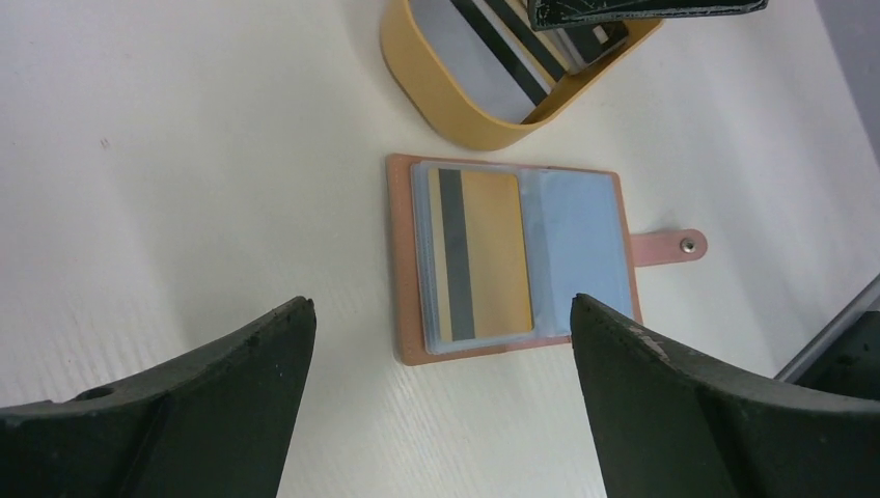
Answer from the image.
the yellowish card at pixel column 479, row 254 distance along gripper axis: 66 mm
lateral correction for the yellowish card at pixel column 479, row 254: Right
